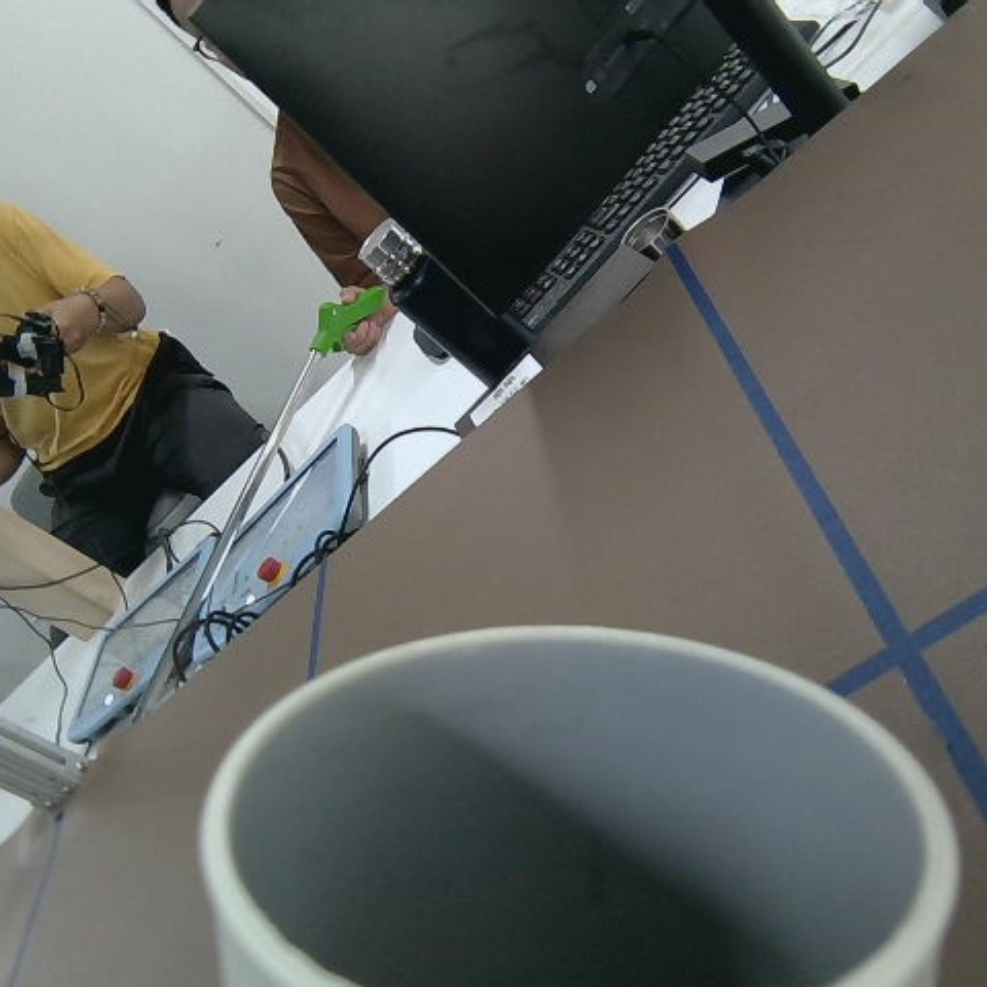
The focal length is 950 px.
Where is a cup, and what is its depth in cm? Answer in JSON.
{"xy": [533, 807], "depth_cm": 16.2}
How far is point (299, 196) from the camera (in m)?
1.651
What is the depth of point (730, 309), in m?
0.603
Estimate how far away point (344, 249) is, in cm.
168.6
